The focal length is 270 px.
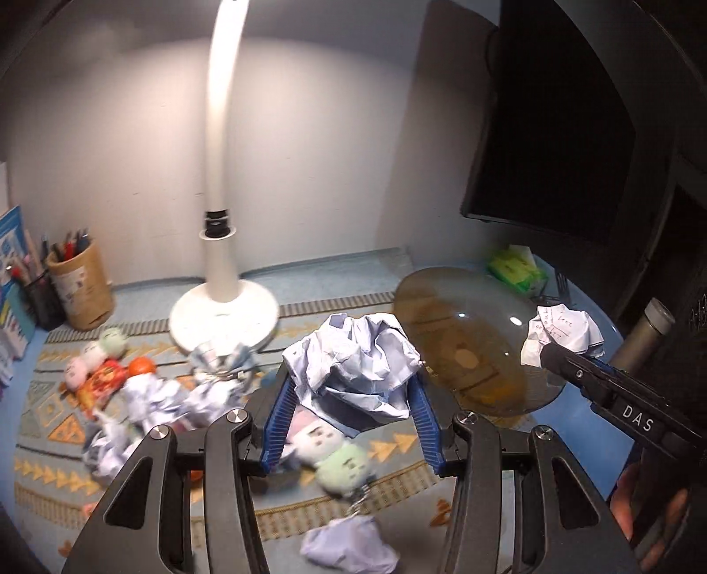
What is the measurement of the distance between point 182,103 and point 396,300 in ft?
1.295

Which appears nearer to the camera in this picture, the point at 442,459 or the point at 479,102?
the point at 442,459

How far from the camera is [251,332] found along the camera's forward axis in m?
0.325

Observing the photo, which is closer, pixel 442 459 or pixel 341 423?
pixel 442 459

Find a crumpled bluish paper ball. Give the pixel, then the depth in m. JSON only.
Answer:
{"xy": [358, 367], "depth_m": 0.098}

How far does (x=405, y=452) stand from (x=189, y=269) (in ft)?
1.338

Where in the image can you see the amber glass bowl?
[486, 309]

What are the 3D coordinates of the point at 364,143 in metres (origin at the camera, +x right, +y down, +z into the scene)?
(0.023, -0.234, 0.375)

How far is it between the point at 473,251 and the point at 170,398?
65.5 centimetres

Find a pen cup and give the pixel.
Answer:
[82, 287]

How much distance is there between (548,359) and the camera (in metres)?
0.138

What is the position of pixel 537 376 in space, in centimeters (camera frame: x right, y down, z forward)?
(27.4, 12.0, 31.2)

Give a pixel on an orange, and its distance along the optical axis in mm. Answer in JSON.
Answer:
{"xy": [142, 367], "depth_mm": 230}

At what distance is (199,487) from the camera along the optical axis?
173 mm

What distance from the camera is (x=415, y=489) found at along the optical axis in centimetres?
20.7

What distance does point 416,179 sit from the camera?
444 mm

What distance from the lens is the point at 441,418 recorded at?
0.248 feet

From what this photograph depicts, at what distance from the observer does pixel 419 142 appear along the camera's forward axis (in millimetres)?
401

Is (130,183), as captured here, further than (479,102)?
No

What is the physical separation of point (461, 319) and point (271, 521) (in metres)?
0.398

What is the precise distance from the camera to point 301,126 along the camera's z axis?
328mm
